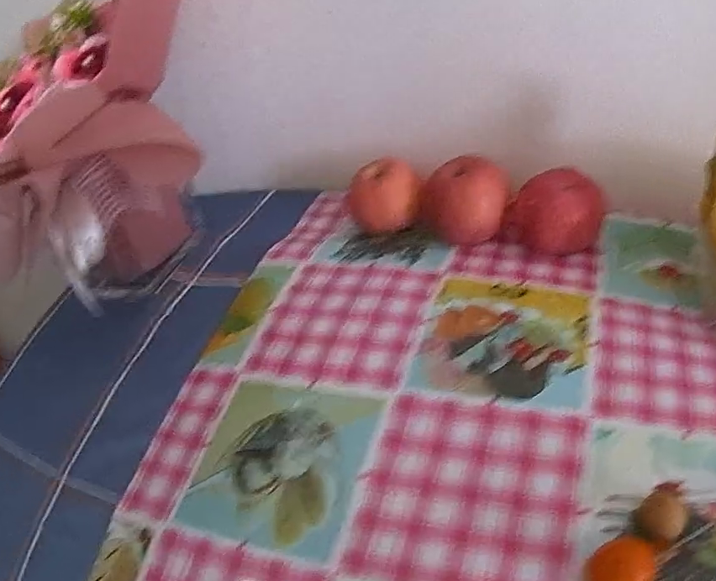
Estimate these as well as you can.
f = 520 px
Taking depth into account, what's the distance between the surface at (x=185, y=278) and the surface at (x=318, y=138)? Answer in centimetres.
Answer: Straight line: 19.4cm.
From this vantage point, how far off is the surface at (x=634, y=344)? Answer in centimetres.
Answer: That's 31.4cm.
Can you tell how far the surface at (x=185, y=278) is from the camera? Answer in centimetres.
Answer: Somewhere near 49.6cm.
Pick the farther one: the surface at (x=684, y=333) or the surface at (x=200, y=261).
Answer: That's the surface at (x=200, y=261).
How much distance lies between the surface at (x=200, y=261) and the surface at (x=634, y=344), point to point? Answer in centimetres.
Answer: Approximately 40.4cm.
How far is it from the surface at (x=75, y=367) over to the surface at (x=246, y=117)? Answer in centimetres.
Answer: I get 30.9cm.
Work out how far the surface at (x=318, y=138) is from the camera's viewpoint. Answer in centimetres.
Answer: 54.1cm, roughly.
